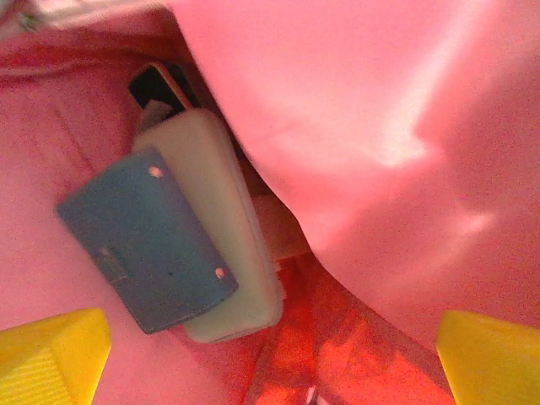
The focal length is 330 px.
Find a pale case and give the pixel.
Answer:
(232,228)

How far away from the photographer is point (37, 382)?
6.7cm

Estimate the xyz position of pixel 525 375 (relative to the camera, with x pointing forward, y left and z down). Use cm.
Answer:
(6.4, -5.0, 3.3)

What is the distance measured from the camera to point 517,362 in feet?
0.217

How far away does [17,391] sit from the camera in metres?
0.062

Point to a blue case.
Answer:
[143,236]

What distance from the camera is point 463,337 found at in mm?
83

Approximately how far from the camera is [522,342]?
71 mm

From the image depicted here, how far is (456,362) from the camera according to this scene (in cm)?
8.6

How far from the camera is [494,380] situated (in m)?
0.072

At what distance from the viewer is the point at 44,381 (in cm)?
6.9
